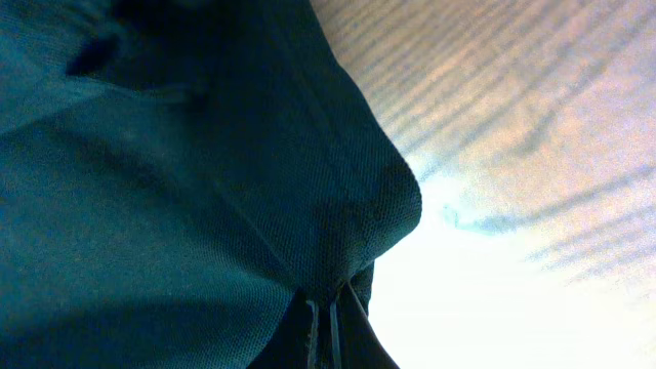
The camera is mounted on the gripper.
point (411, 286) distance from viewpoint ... 187 millimetres
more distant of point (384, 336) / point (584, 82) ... point (384, 336)
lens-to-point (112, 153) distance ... 151 millimetres
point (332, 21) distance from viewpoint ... 139 millimetres
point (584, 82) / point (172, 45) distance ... 185 millimetres
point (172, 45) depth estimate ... 140 millimetres
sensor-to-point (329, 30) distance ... 141 millimetres
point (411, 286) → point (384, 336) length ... 38 millimetres
